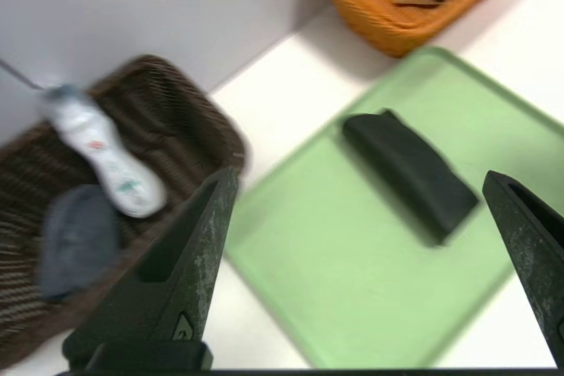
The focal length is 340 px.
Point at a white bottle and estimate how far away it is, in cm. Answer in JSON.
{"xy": [132, 186], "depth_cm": 35.3}
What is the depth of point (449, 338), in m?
0.33
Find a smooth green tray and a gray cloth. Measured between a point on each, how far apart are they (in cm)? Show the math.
Smooth green tray: at (372, 294), depth ≈ 34.9 cm
Gray cloth: at (79, 231), depth ≈ 34.7 cm
Gap across the image ≈ 31.1 cm
Depth gap = 34.9 - 34.7 = 0.2 cm
Distance = √(gap across the image² + depth gap²) = √(31.1² + 0.2²) = 31.1 cm
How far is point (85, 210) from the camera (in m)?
0.36
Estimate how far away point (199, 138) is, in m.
0.42
